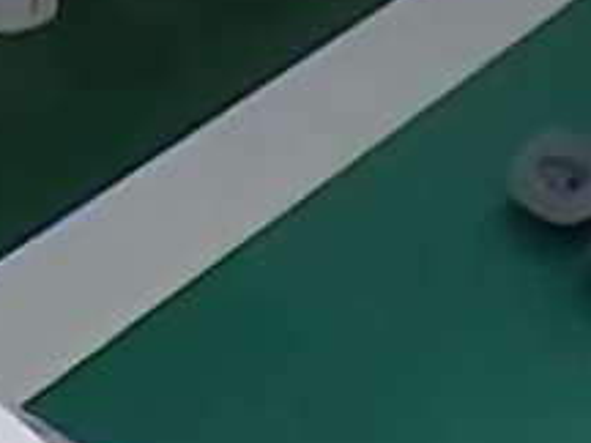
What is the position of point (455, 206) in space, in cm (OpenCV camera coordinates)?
(4.6, -0.4, 49.2)

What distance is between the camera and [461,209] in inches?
19.37

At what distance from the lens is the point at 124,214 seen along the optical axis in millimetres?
504

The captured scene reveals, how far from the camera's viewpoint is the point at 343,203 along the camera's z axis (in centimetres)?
48.6

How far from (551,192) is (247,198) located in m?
0.103

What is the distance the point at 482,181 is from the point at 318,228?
0.053 m

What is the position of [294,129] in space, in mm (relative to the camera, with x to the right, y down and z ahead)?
(0, -30, 542)

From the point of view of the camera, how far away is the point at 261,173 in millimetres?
541

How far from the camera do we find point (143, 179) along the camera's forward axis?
498mm

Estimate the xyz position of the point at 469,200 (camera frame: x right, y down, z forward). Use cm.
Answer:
(5.0, -0.6, 49.3)

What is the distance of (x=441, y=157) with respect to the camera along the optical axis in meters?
0.504

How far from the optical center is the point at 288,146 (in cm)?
54.5

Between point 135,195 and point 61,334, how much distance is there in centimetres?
5.8

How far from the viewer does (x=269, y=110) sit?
526 mm

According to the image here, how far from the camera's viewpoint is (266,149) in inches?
21.09
